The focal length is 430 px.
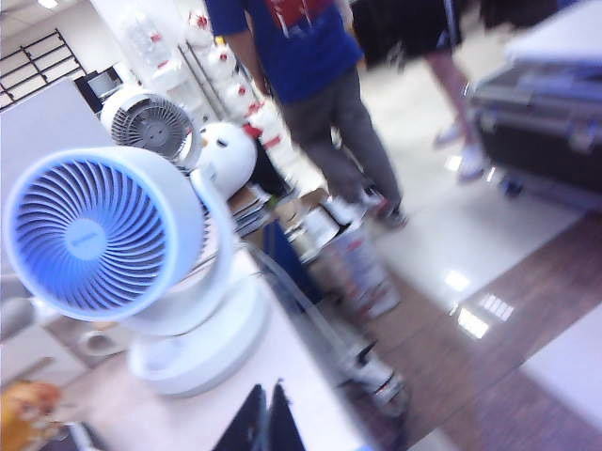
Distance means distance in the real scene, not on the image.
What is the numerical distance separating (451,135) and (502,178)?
0.737m

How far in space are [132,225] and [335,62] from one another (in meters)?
1.228

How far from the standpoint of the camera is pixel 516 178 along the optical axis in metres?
1.789

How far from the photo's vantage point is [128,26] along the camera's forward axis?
329.4cm

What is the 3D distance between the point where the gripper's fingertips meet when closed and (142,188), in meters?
0.407

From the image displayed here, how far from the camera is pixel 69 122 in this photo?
0.933m

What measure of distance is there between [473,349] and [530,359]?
6.34 inches

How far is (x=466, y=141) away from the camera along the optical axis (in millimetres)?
2249

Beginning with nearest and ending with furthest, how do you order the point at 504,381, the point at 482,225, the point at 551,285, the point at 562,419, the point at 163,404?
the point at 163,404, the point at 562,419, the point at 504,381, the point at 551,285, the point at 482,225

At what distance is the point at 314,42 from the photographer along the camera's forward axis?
1.453m

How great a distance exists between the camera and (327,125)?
172.3 centimetres

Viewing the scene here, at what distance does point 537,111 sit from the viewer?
4.823ft

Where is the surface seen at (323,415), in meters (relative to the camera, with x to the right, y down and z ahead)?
(0.017, 0.200, 0.448)

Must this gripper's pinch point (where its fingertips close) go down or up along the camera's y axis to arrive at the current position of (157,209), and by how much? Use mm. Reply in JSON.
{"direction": "up", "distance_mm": 52}

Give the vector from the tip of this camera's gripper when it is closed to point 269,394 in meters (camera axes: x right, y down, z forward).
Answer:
(-0.035, 0.163, 0.409)

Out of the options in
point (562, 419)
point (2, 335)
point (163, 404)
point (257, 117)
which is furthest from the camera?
point (257, 117)

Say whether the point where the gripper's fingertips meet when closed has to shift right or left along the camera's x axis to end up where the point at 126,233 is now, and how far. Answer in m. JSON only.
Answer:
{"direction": "left", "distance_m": 0.188}

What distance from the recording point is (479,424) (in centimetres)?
114.3

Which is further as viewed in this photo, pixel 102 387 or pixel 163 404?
pixel 102 387

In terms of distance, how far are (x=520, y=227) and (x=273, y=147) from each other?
6.757 feet

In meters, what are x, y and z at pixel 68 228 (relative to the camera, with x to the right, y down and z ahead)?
(-0.259, 0.005, 0.467)

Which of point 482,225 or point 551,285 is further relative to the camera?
point 482,225

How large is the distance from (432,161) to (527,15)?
833 millimetres

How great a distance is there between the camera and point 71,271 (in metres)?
0.482

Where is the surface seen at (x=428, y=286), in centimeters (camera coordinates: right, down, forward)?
(46.9, 23.9, 164.8)

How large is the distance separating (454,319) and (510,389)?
31.2 cm
